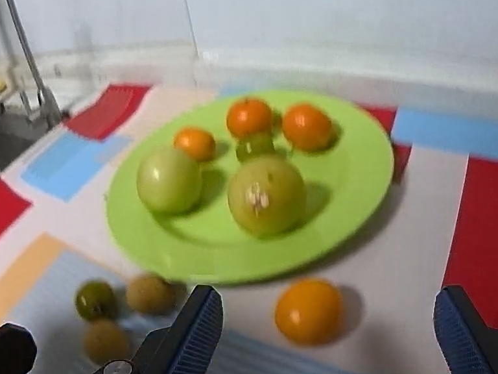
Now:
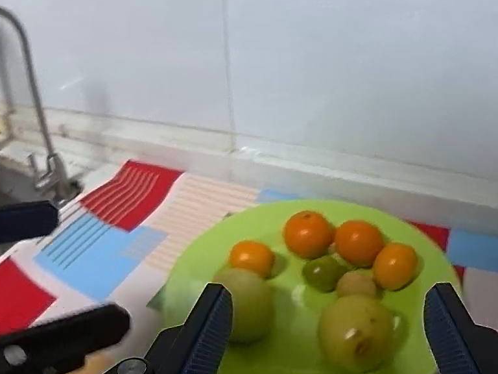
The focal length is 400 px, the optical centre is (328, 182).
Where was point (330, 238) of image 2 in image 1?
[270, 122]
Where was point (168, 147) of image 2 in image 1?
[142, 65]
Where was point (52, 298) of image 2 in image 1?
[29, 204]
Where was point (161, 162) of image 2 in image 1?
[137, 80]
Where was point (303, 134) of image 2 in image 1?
[253, 32]
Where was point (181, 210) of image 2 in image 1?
[150, 118]
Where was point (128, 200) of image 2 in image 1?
[106, 117]
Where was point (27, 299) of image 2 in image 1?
[10, 208]
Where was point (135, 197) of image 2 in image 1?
[112, 113]
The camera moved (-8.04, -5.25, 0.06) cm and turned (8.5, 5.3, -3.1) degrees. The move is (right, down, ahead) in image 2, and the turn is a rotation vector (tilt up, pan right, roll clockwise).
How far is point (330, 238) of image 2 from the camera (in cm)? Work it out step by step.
In image 1: (270, 122)
Lens distortion: small
Without the rotation = (270, 122) rotated by (-8.5, -5.3, 3.1) degrees = (234, 177)
Shift in x = 234 - 330 = -96 px
Pixels from centre = 234 - 328 = -94 px
Depth = (focal length * move right - pixels from centre * move ahead) / shift = (400 * (-8.04) - (-94) * 0.06) / (-96) = (-3216 - (-5.64)) / (-96) = -3210.36 / (-96) = 33.4 cm
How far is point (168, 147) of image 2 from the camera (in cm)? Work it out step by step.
In image 1: (142, 65)
Lens distortion: too large to triangulate
Estimated depth ≈ 43.8 cm
